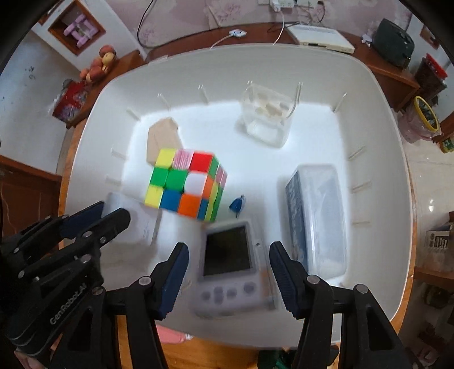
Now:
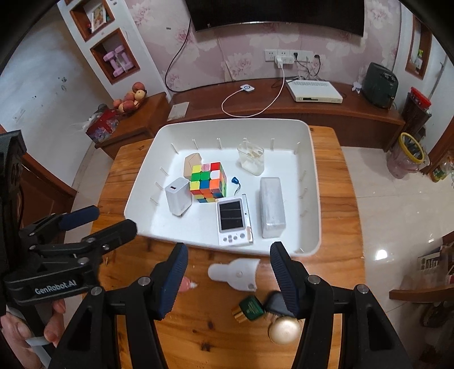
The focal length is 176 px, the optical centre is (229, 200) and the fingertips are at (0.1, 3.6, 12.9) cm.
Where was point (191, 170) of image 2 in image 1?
[157, 155]
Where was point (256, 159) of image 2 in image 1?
[275, 118]
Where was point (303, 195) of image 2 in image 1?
[361, 188]
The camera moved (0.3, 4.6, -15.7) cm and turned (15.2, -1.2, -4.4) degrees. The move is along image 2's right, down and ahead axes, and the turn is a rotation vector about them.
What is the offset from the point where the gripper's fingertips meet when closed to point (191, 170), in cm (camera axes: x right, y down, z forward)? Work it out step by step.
Match in image 1: (157, 155)
Lens distortion: too large to triangulate
Estimated depth ≈ 35.2 cm
Right of the camera ≈ -7.9 cm
Down from the camera ≈ -6.2 cm
From the fingertips = (right, down, depth) - fingertips = (-7.9, -6.2, 35.2) - (0.1, 3.6, 12.9) = (-8.0, -9.8, 22.3) cm
Between the fingers? no
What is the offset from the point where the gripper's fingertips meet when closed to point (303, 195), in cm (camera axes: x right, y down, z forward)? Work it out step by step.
Match in image 1: (361, 188)
Lens distortion: too large to triangulate
Estimated depth ≈ 29.5 cm
Right of the camera ≈ 13.3 cm
Down from the camera ≈ -1.0 cm
From the fingertips = (right, down, depth) - fingertips = (13.3, -1.0, 29.5) - (0.1, 3.6, 12.9) = (13.2, -4.6, 16.6) cm
Between the fingers? no
